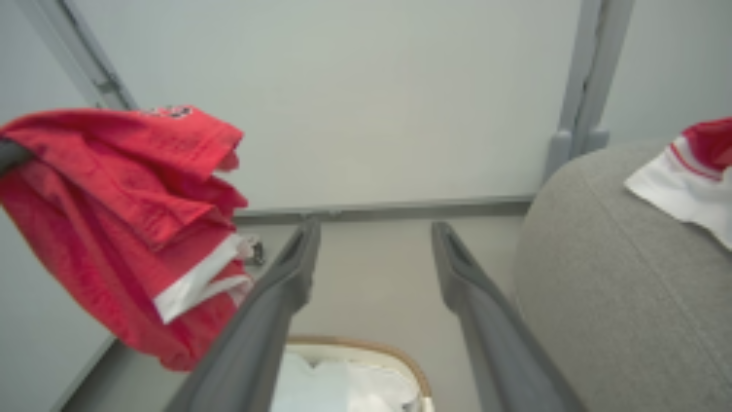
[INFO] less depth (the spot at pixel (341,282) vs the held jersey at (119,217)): The held jersey at (119,217).
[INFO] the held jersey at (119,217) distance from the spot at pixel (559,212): 40 cm.
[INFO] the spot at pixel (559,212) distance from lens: 32 cm.
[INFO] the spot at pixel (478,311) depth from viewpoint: 7 cm.
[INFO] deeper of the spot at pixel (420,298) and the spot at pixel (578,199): The spot at pixel (420,298).
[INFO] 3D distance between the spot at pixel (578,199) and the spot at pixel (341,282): 53 cm.
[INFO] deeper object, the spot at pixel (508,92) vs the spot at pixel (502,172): The spot at pixel (502,172).
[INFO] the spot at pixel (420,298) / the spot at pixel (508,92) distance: 46 cm.
